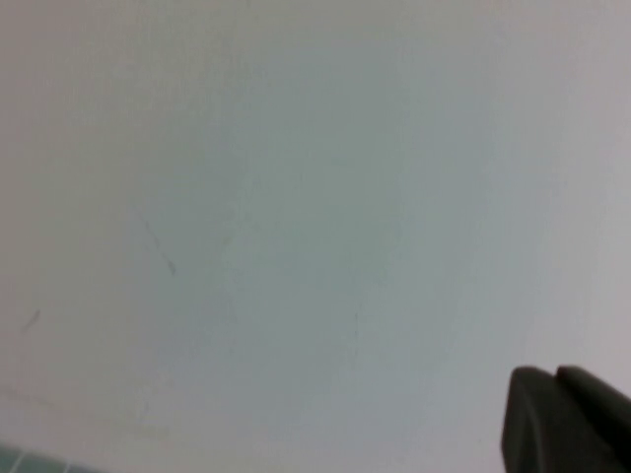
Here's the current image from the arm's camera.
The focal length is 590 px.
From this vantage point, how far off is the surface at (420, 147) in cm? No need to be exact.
46
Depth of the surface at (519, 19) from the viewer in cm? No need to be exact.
44
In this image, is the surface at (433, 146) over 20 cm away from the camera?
yes
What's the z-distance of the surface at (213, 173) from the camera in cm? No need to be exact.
47
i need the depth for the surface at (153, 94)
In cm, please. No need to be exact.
46
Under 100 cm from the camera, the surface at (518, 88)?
yes
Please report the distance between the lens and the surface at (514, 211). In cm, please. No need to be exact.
48
